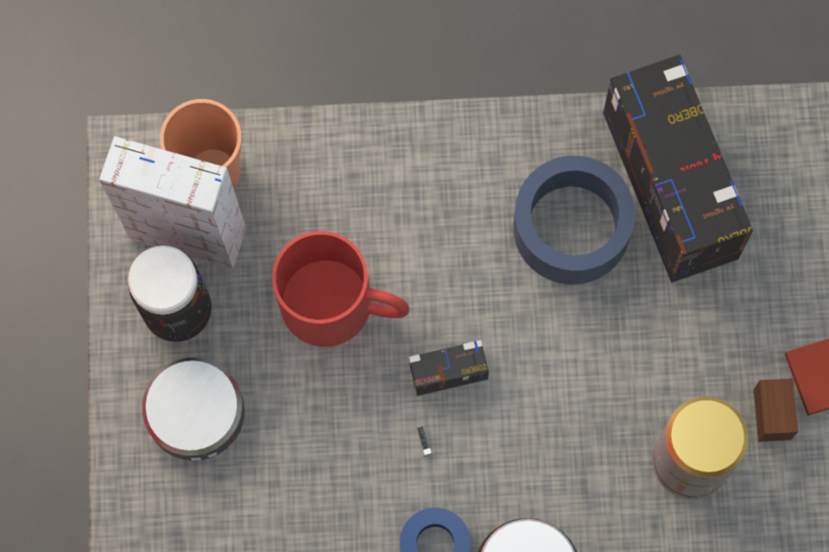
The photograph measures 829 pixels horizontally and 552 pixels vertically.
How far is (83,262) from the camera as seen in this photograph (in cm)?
262.0

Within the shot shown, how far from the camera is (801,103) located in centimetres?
191.4

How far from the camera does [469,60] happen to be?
2680 mm

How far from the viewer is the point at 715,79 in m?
2.670

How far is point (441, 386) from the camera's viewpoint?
1.836 meters

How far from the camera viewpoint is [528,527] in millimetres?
1725

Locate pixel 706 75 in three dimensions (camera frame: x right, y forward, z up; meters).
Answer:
(0.364, 2.671, 0.250)

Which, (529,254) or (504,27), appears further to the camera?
(504,27)

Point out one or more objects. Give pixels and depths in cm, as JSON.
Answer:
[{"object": "jar", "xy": [169, 293], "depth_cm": 176.2}]

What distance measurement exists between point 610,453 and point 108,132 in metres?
0.528

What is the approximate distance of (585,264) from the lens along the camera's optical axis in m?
1.829

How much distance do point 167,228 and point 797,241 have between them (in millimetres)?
549

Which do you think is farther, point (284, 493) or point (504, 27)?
point (504, 27)

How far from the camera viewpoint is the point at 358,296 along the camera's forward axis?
186.9 cm

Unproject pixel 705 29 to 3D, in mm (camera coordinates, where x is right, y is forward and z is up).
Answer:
(364, 2687, 309)

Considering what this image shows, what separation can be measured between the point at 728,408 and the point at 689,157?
22.4cm

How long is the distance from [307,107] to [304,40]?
0.786 m
